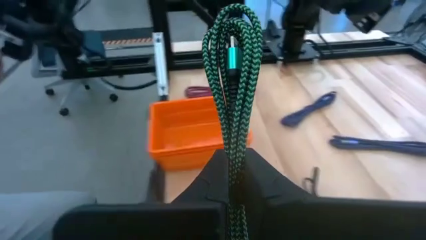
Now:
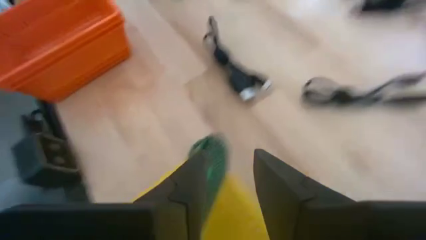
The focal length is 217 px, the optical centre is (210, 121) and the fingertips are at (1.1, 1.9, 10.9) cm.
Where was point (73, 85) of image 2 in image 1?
[184, 167]
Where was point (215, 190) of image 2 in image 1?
out of view
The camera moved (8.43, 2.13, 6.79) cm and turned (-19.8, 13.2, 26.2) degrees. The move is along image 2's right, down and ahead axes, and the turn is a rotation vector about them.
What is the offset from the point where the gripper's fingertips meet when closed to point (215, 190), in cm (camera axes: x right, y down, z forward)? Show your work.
In image 1: out of view, so can't triangulate
Estimated depth ≈ 14.5 cm
Right of the camera = (x − centre x) × depth / focal length = (215 − 210) × 14.5 / 217 = 0.3 cm
Down from the camera = (y − centre y) × depth / focal length = (190 − 121) × 14.5 / 217 = 4.6 cm
From the fingertips = (right, down, depth) − fingertips = (0.3, 4.6, 14.5) − (1.1, 1.9, 10.9) = (-0.8, 2.7, 3.6) cm
Would the fingertips close on that exact spot? no
